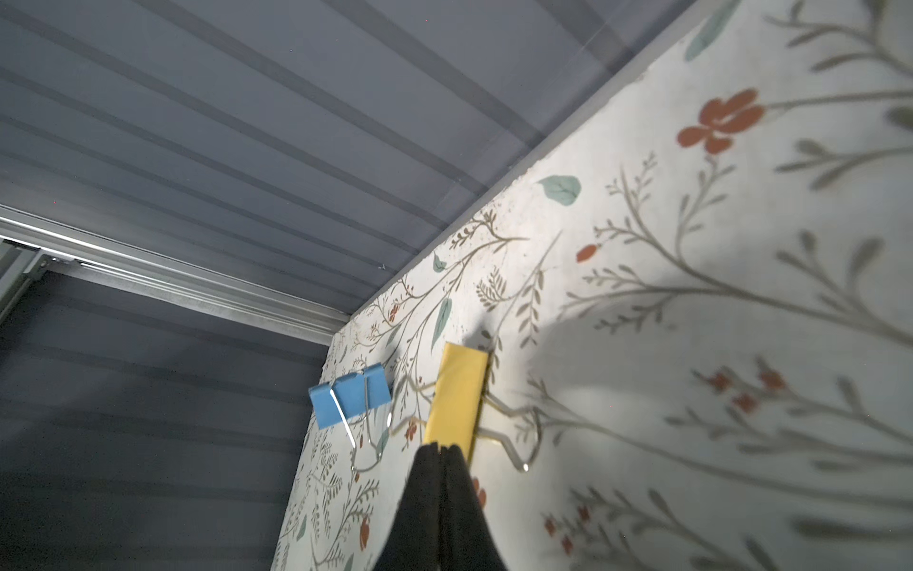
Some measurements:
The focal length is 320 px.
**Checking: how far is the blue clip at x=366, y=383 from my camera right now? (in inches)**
Close to 8.6in.

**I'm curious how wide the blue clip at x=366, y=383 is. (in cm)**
I'd estimate 2.6cm.

